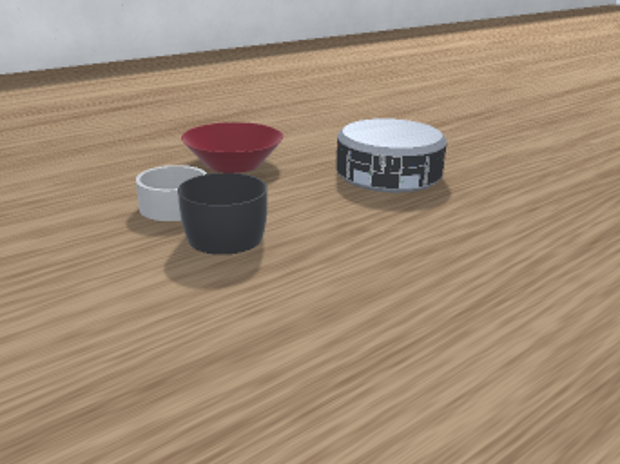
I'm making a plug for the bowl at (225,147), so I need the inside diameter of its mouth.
8 cm.
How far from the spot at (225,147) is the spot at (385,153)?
15 cm.
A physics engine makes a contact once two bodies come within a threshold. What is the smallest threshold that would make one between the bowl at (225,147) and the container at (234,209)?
7 cm.
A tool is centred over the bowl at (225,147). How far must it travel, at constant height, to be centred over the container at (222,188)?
14 cm.
